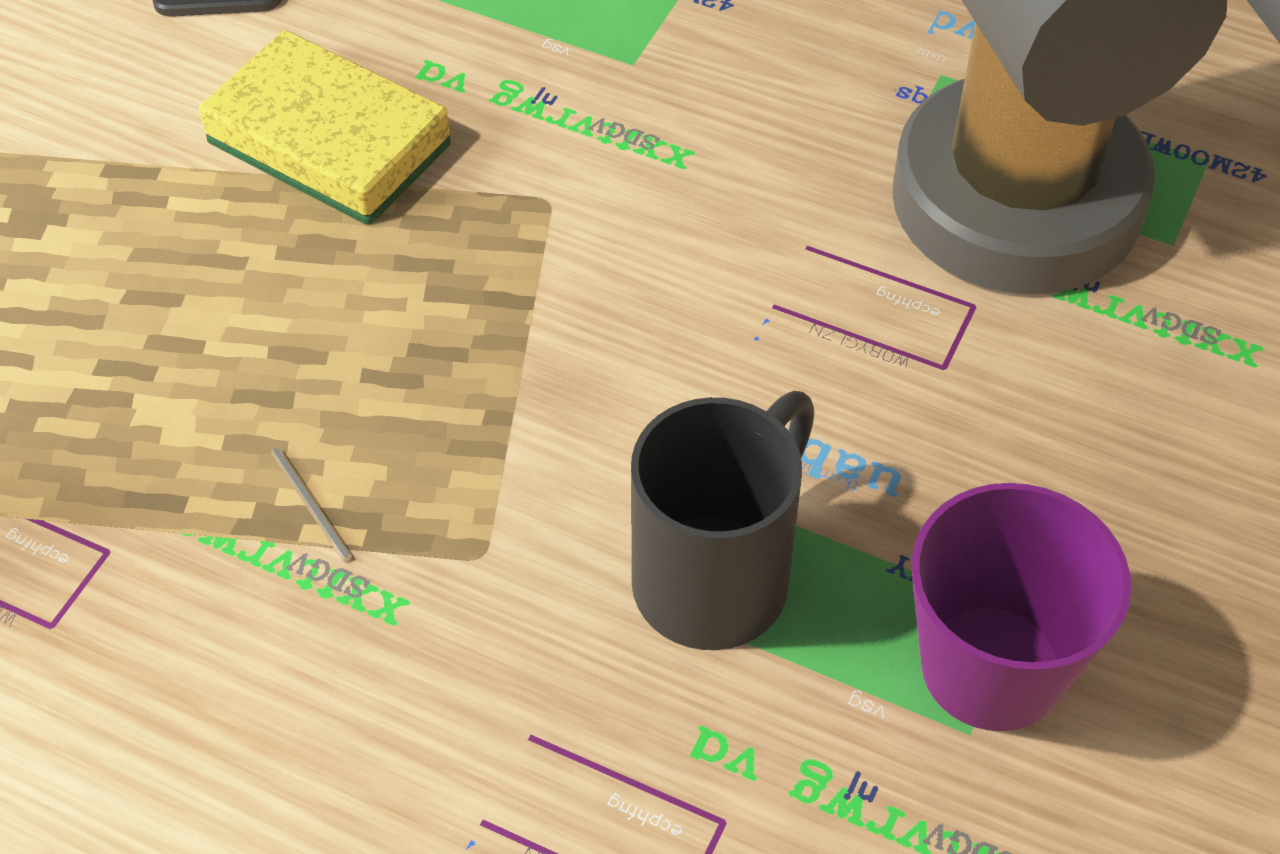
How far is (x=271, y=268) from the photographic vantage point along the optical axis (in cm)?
94.0

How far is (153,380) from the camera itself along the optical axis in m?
0.899

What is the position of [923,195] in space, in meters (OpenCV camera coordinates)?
(0.137, -0.112, 0.922)

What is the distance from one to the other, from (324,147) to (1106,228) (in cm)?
38.4

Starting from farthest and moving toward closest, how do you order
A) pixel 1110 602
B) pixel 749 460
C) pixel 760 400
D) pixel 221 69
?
1. pixel 221 69
2. pixel 760 400
3. pixel 749 460
4. pixel 1110 602

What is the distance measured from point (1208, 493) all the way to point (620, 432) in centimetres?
26.7

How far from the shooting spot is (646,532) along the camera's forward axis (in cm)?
76.7

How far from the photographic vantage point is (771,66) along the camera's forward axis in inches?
40.29

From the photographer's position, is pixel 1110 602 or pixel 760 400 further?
pixel 760 400

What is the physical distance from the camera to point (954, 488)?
0.864 m

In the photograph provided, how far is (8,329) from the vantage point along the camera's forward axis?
0.917 m

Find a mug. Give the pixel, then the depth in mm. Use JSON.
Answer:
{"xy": [721, 491], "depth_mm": 833}

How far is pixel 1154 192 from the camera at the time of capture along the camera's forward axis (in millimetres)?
970

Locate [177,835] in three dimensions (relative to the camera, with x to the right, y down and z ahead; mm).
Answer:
(-185, 163, 765)

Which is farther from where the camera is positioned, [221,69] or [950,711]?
[221,69]

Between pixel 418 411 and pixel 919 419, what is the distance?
0.232 m

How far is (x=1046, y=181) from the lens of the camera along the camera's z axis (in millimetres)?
900

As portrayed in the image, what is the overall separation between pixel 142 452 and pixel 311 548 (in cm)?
9.7
